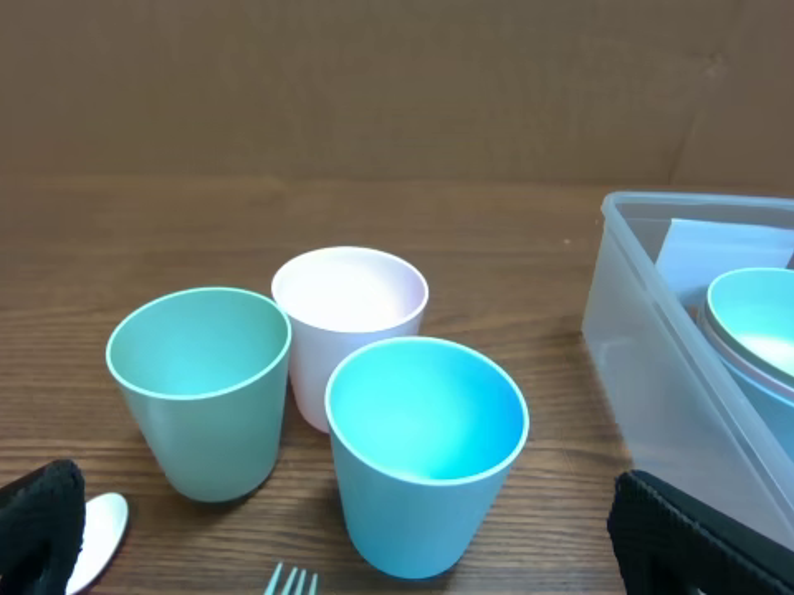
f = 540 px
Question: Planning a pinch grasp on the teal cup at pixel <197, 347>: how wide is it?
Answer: approximately 2.7 inches

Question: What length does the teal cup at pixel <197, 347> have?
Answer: approximately 3.9 inches

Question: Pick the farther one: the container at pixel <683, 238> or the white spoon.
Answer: the container

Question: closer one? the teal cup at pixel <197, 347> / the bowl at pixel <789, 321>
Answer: the teal cup

